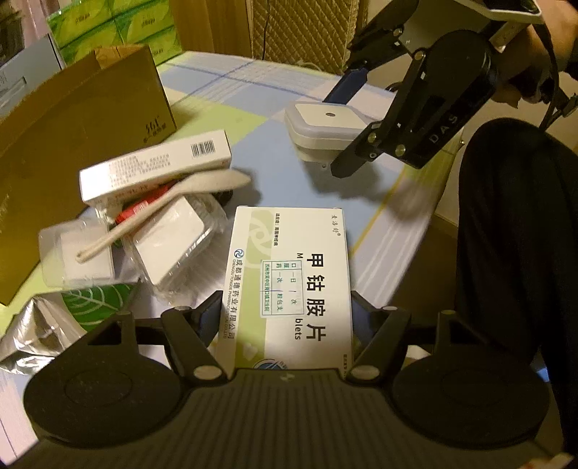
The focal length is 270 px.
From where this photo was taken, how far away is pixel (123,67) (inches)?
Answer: Roughly 8.1 in.
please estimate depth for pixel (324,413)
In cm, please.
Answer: Roughly 4.7 cm.
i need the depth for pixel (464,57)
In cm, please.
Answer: Roughly 9.4 cm.
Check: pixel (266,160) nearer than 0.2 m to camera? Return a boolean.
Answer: False
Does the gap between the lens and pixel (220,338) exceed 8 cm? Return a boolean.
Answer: True
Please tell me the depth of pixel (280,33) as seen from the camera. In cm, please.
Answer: Roughly 77.3 cm.
